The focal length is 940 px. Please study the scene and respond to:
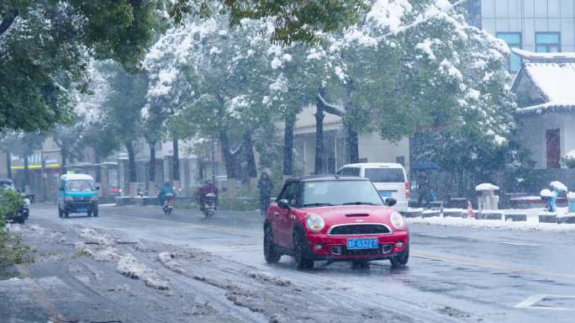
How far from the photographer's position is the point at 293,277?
14.0 metres

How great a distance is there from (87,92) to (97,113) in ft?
149

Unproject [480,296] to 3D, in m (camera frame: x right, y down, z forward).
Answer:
(2.33, 1.63, 11.31)

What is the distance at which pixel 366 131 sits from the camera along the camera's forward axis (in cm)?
4022

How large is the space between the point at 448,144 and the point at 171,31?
15.3m

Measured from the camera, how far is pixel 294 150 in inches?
2309

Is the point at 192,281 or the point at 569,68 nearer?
the point at 192,281

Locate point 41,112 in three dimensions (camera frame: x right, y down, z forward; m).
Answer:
(-6.52, -1.30, 24.81)

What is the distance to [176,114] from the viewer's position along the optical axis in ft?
150

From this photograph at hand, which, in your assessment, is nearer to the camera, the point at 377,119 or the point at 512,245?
the point at 512,245

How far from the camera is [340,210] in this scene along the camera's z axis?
15.2m

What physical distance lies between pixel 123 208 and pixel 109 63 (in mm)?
9509

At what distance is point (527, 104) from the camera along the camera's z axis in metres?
43.8

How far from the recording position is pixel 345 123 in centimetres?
3888

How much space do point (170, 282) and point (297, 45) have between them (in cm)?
2304

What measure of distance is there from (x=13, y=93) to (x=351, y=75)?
17148mm

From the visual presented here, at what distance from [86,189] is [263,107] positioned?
1120 cm

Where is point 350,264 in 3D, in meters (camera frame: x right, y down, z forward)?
(1.11, 1.79, 16.31)

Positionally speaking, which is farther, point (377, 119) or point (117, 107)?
point (117, 107)

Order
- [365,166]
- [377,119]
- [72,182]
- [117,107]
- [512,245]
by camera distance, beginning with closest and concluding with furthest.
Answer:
[512,245] < [365,166] < [377,119] < [72,182] < [117,107]

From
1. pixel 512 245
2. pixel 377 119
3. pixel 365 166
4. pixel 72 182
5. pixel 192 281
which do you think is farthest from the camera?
pixel 72 182

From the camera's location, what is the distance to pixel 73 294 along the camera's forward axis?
12.2 metres

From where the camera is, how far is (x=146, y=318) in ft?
32.6
